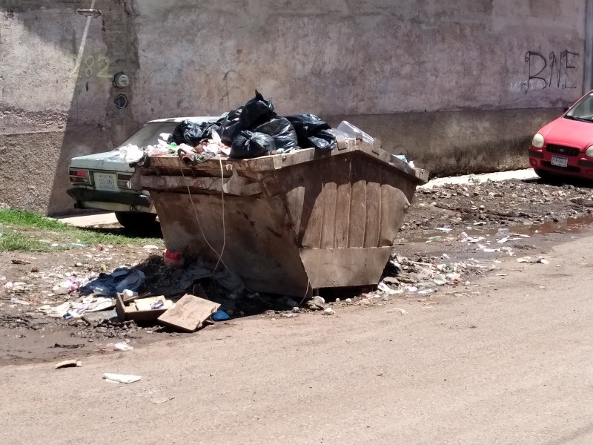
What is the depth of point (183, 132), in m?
7.06
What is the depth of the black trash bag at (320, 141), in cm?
661.3
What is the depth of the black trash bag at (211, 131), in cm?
702.3
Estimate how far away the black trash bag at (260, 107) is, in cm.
664.5
